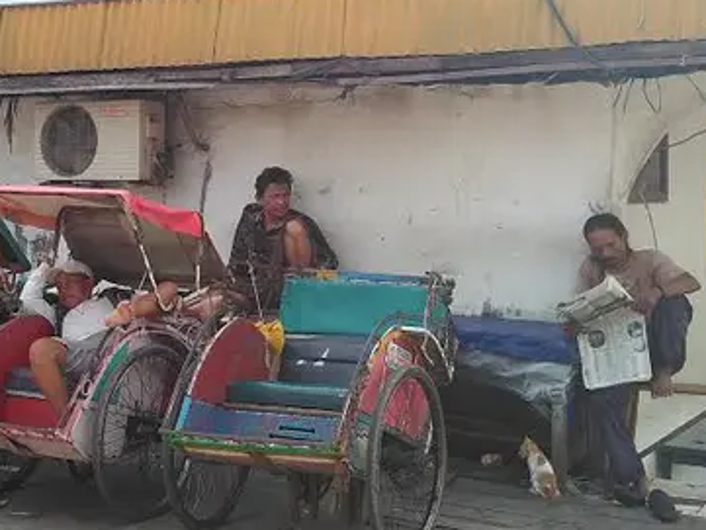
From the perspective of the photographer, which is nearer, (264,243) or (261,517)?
(261,517)

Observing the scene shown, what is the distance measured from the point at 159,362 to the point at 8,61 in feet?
12.9

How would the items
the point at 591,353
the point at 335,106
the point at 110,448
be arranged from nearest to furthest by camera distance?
the point at 110,448 < the point at 591,353 < the point at 335,106

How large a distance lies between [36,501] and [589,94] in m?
4.54

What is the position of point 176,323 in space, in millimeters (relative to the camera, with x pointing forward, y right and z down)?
(6991, -1030, 345)

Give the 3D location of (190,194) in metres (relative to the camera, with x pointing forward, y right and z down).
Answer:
(9.86, -1.34, -0.58)

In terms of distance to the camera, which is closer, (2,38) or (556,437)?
(556,437)

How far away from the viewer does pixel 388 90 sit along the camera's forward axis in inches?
355

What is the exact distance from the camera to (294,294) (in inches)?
290

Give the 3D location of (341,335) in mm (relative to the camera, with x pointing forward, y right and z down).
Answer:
(7209, -75, 418)

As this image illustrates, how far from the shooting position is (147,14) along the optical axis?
904 cm

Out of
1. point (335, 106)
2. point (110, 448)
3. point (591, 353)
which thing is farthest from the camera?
point (335, 106)

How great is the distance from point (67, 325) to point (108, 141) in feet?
9.52

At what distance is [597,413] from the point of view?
25.6 ft

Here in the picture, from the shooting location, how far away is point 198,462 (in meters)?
6.67

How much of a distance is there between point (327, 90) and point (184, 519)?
3893mm

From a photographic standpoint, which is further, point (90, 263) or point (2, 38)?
point (2, 38)

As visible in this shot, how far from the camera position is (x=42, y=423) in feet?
22.9

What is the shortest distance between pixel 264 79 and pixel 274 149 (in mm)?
976

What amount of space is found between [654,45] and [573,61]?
487 mm

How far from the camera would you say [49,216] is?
7.05 m

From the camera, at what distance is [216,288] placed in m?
7.29

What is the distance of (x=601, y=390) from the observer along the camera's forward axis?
7725mm
